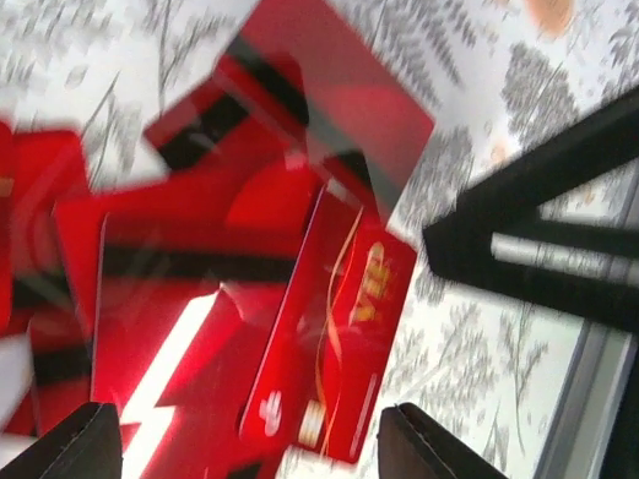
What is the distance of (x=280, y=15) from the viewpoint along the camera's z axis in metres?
0.179

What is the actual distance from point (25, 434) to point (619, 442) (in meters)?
0.277

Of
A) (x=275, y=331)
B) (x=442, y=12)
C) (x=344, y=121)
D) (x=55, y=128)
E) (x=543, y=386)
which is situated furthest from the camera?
(x=543, y=386)

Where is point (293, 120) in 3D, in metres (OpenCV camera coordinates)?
(-0.009, -0.040, 0.180)

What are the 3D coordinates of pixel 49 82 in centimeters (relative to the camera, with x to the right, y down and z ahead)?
(-7.2, -4.2, 13.2)

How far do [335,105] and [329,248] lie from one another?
5.1 cm

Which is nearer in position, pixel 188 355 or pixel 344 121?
pixel 188 355

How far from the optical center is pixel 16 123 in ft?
0.416

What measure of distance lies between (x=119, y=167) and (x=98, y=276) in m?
0.031

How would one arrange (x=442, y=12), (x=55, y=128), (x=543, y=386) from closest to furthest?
(x=55, y=128)
(x=442, y=12)
(x=543, y=386)

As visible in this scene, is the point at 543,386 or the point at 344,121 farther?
the point at 543,386

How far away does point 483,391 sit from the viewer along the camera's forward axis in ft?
0.771

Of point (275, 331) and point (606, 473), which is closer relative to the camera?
point (275, 331)

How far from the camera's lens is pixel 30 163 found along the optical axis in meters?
0.128

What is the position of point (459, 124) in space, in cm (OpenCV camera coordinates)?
(5.7, -4.8, 23.3)

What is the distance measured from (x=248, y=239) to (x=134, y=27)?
72 millimetres

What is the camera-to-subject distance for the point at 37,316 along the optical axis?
126 millimetres

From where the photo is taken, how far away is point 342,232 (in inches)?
7.50

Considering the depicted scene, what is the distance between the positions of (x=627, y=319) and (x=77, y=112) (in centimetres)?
13.8

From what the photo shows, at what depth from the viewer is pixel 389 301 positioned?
0.202 metres

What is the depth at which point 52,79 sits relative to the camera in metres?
0.133

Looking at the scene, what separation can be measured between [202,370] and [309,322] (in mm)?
41

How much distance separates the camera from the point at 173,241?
0.151 metres
